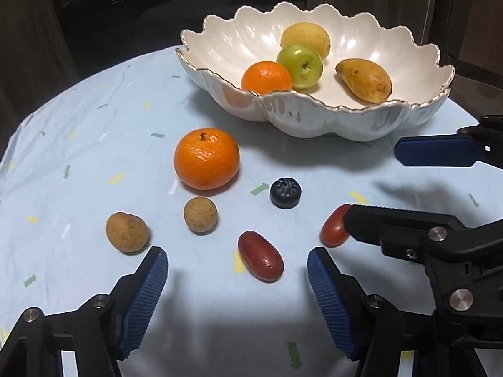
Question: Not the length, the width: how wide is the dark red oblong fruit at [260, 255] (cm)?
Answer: 1.9 cm

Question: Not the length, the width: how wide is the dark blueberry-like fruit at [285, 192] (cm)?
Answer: 2.1 cm

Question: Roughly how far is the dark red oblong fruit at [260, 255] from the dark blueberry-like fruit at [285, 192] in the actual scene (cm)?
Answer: 5.0 cm

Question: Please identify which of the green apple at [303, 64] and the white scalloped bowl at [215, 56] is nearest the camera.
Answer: the green apple

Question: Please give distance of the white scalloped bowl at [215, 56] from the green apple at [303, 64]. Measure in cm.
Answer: 10.2 cm

